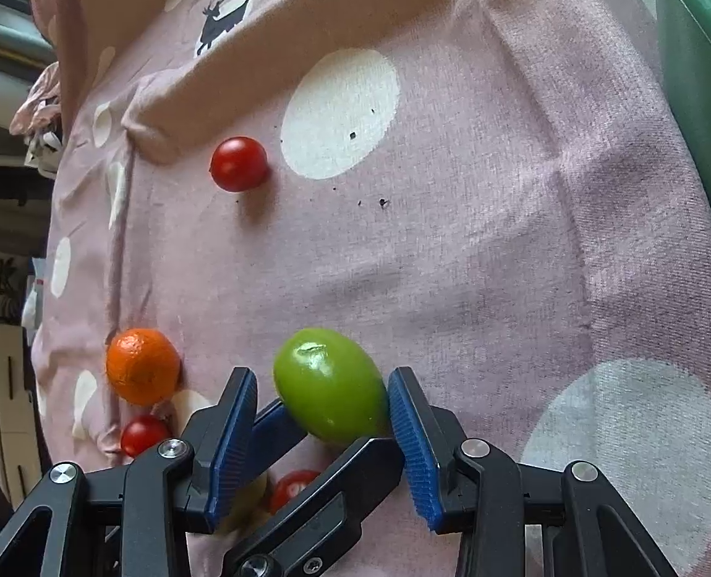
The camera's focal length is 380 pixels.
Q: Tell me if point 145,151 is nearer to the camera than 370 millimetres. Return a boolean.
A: True
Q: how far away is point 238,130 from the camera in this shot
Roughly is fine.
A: 199 millimetres.
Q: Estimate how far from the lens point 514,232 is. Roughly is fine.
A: 107 millimetres.
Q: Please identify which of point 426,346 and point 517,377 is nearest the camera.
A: Point 517,377.
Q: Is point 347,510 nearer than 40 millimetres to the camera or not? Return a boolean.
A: False
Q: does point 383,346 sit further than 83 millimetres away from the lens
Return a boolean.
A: True
